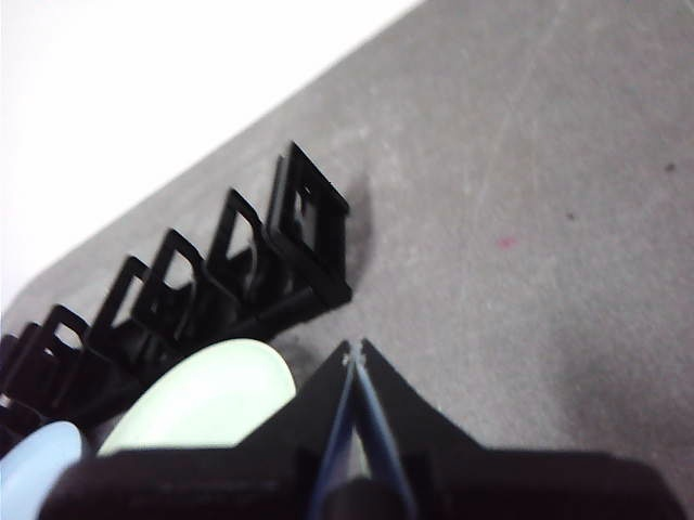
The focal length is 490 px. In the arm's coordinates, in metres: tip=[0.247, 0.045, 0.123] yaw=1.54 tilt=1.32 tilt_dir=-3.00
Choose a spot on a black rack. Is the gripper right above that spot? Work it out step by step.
Black rack: at (92, 378)
Where the gripper would land: (511, 516)
Error right in the picture: about -0.371 m
Error up in the picture: about 0.213 m
Picture right, in the arm's axes = (cos(yaw), sin(yaw)) = (cos(1.54), sin(1.54)) = (0.031, 1.000)
Picture up, in the arm's axes = (-sin(yaw), cos(yaw)) = (-1.000, 0.031)
Move = error right * picture right + error up * picture up = -0.371 * (0.031, 1.000) + 0.213 * (-1.000, 0.031) = (-0.225, -0.364) m
New position = tip + move = (0.247, 0.045) + (-0.225, -0.364) = (0.022, -0.319) m
Length of the move = sqrt((-0.225)^2 + (-0.364)^2) = 0.428 m
Lined up (within 0.02 m)? 0.428 >= 0.02, so no
